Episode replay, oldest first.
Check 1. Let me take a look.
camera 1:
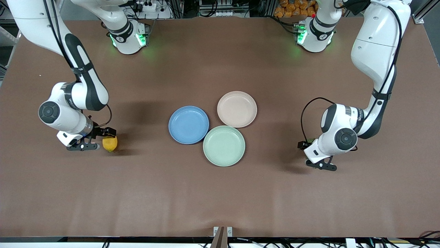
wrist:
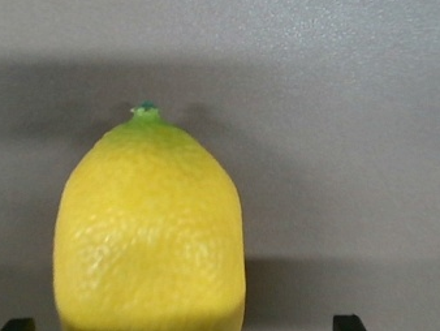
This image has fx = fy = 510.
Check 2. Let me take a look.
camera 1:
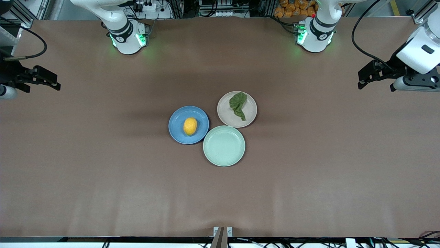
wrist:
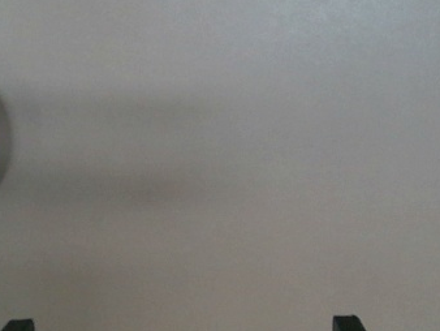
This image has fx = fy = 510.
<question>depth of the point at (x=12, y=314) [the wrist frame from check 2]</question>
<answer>0.672 m</answer>
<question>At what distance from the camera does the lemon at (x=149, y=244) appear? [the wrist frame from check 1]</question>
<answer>0.140 m</answer>
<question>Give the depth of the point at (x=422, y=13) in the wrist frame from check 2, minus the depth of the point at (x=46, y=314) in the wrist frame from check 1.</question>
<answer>0.356 m</answer>
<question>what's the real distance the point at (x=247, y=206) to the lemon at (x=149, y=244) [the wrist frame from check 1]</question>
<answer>0.063 m</answer>
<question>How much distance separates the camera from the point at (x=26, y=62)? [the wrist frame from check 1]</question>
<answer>0.182 m</answer>
